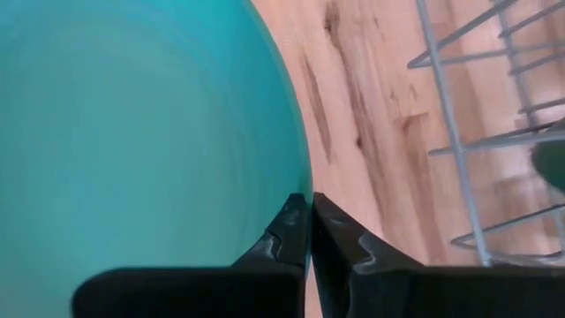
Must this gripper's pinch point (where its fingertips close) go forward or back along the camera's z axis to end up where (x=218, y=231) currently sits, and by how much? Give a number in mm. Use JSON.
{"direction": "forward", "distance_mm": 38}

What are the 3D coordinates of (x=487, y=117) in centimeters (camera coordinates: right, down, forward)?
(19.5, -3.6, 26.9)

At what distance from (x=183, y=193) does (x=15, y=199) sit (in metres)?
0.10

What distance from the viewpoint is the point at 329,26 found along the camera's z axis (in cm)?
24.6

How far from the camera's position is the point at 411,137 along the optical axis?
0.827 ft

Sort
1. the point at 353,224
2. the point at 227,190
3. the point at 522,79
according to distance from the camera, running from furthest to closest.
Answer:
the point at 522,79
the point at 227,190
the point at 353,224

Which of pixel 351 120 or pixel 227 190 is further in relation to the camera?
pixel 351 120

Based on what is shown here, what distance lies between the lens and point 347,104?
0.24 meters

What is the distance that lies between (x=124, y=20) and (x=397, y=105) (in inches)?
8.39

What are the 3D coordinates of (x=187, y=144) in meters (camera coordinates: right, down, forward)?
(-0.050, -0.006, 0.152)

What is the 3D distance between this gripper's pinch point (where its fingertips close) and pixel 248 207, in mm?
43

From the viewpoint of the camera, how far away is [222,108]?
0.14 m

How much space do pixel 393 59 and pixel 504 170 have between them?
14.9cm

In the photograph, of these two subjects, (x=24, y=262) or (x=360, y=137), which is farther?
(x=360, y=137)

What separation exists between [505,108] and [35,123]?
37.3cm

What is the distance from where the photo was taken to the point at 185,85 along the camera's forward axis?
0.15m

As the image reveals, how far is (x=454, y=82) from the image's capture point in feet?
0.87

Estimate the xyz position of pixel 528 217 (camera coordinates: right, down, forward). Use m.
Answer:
(0.232, 0.059, 0.267)

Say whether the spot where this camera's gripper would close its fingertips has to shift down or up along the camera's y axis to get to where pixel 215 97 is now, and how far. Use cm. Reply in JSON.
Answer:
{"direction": "up", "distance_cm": 4.8}

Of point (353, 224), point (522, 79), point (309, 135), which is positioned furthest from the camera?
point (522, 79)

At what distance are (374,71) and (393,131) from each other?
54 mm

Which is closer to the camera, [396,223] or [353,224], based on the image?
[353,224]

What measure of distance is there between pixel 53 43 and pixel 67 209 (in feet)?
0.30

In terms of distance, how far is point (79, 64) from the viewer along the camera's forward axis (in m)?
0.16

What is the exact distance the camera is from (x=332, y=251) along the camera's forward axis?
2.87 inches

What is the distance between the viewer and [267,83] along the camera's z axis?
131 mm

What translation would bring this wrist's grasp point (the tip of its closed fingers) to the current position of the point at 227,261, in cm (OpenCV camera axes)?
(-3.7, 3.4, 3.4)
